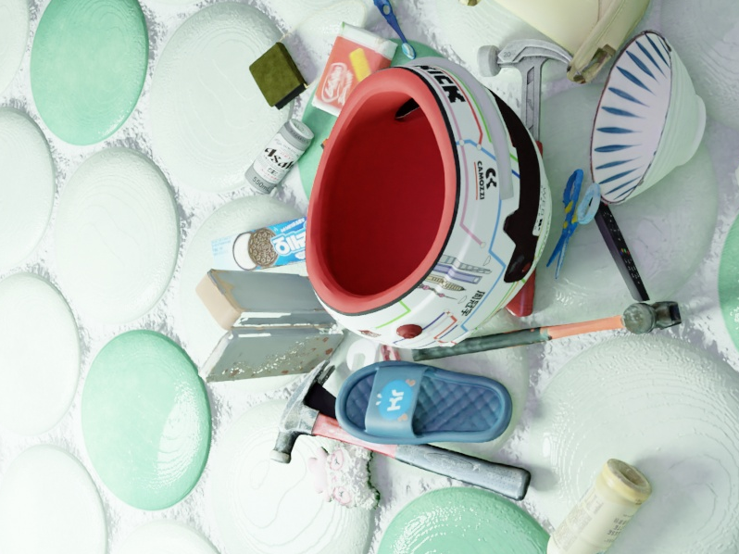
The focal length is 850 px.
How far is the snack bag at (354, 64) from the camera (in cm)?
108.3
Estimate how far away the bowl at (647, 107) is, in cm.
87.2
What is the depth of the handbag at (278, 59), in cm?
113.0
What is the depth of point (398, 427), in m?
1.021
